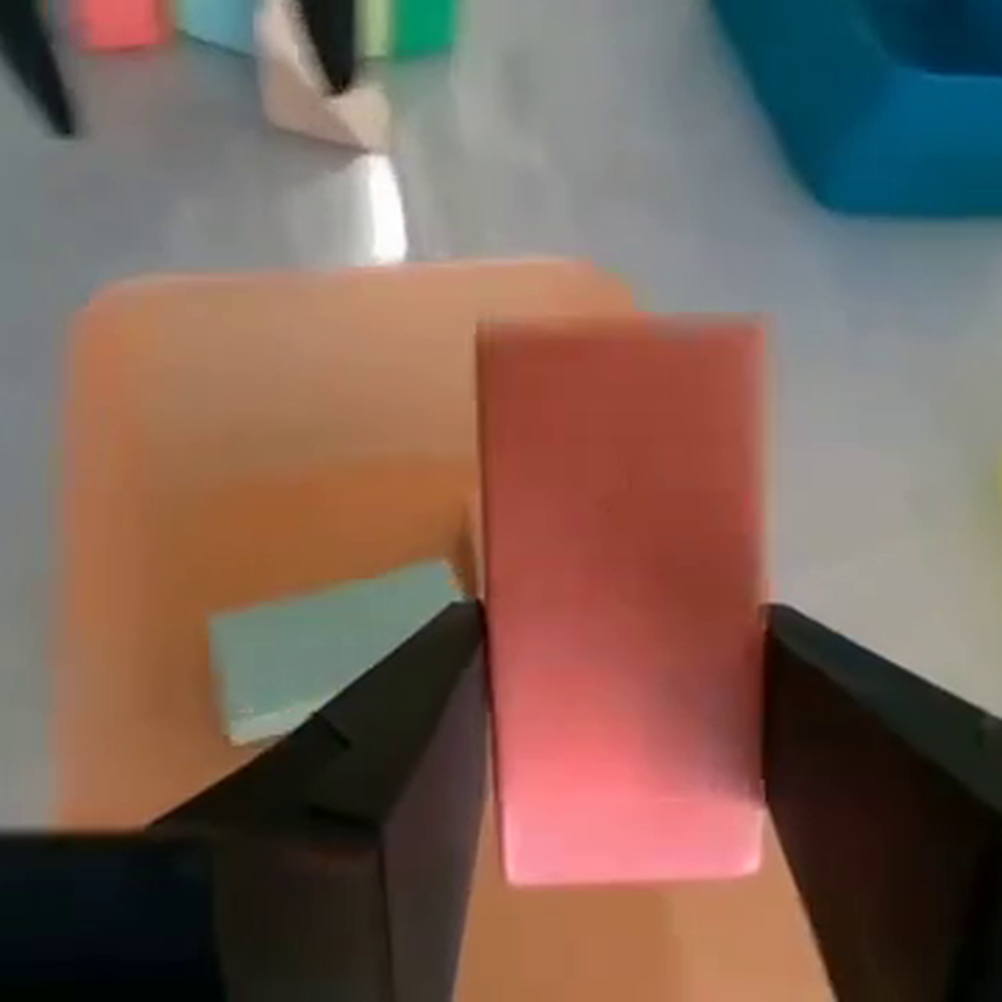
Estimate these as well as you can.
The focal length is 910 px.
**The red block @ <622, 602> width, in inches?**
1.1 in

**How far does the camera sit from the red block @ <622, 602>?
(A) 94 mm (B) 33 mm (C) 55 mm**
A

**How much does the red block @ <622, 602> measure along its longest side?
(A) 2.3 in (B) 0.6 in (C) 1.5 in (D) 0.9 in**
A

